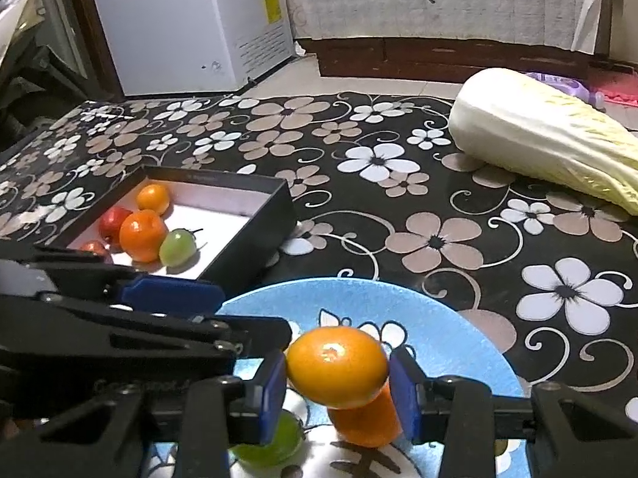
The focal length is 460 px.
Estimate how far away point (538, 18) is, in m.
1.361
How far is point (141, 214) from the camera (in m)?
0.338
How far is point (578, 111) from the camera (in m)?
0.315
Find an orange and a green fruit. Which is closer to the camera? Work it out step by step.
Orange: pixel (335, 366), depth ~ 14.1 cm
Green fruit: pixel (180, 247), depth ~ 32.7 cm
Depths: 14.1 < 32.7
Closer: orange
